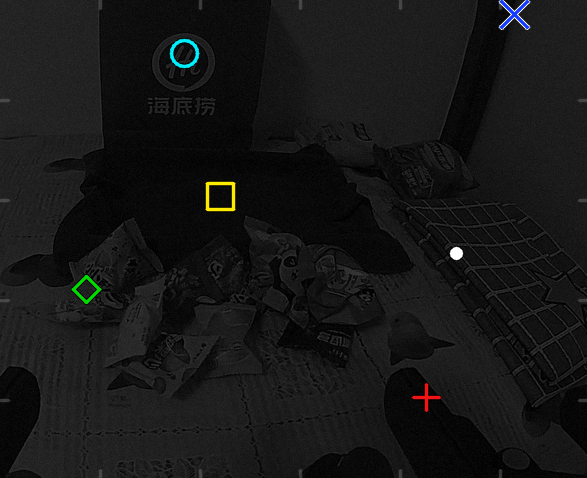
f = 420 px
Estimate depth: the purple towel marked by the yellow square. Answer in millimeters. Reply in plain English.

The depth is 521 mm.

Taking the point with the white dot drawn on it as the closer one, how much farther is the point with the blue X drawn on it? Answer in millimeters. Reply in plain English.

168 mm behind.

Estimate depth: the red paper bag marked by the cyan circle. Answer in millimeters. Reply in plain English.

494 mm from the camera.

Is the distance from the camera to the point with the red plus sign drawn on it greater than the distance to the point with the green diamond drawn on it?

Nope.

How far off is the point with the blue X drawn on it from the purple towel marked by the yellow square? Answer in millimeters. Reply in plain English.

Roughly 684 mm.

